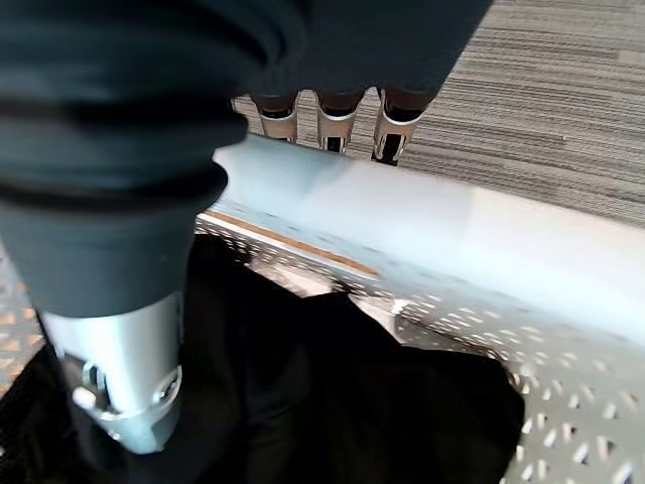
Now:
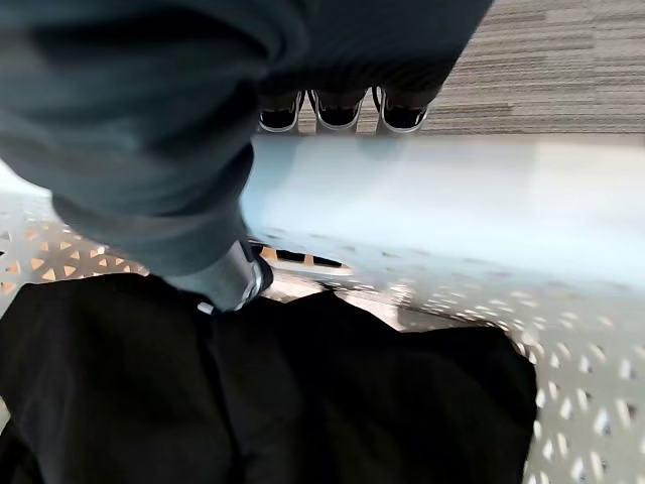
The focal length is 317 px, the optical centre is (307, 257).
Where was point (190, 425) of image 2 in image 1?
[218, 392]
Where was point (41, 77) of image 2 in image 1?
on the gripper
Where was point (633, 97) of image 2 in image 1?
out of view
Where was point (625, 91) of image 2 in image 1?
out of view
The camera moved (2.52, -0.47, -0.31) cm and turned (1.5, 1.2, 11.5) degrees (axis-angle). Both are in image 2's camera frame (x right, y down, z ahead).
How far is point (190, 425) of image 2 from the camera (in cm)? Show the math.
Match in image 1: (218, 392)
Lens distortion: small
Without the rotation = (218, 392) rotated by (-1.5, -1.2, -11.5) degrees = (240, 419)
Shift in x = 240 - 190 = 50 px
Pixels from centre = 240 - 307 = -67 px
Depth = (focal length × move right - pixels from centre × move ahead) / shift = (317 × 2.52 - (-67) × (-0.31)) / 50 = (798.84 - 20.77) / 50 = 778.07 / 50 = 15.6 cm
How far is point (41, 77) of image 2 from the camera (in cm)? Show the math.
Match in image 1: it moves with the camera, so can't triangulate
Estimated depth ≈ 3.7 cm
